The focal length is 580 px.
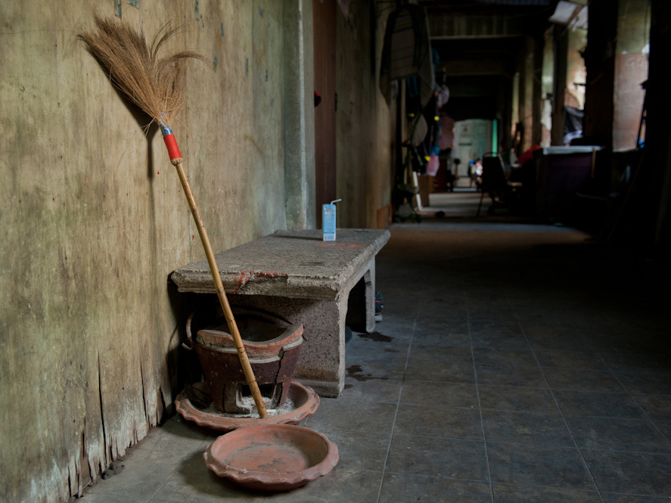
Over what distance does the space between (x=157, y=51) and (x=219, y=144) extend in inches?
27.4

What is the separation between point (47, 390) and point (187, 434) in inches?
29.7

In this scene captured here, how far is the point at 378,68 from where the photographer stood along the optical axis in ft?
30.9

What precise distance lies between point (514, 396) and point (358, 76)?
5.67 meters

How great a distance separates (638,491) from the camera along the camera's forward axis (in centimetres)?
192

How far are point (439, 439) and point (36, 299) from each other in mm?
1552

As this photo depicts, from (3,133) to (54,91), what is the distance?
0.88 feet

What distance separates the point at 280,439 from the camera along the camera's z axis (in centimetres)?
222

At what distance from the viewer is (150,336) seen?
234cm

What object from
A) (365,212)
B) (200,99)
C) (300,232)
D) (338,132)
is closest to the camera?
(200,99)

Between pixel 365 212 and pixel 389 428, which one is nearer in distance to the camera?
pixel 389 428

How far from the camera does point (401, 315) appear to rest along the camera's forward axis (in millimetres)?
4292

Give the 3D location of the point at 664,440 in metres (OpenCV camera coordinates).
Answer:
(1.30, 0.75, 2.29)

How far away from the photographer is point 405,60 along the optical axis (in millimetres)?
8326

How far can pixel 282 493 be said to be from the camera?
1927 millimetres

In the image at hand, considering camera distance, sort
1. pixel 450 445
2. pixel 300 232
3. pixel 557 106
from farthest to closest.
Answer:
pixel 557 106 → pixel 300 232 → pixel 450 445

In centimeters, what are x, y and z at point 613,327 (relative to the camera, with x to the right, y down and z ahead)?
(188, 52, 391)

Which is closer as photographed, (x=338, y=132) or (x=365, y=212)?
(x=338, y=132)

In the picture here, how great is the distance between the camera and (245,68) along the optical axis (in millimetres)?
3333

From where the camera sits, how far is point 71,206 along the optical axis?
1.83m

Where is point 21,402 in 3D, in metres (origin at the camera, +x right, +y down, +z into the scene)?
(-0.88, 0.43, 1.63)

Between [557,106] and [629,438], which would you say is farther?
[557,106]

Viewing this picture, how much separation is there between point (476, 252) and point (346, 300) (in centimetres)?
478
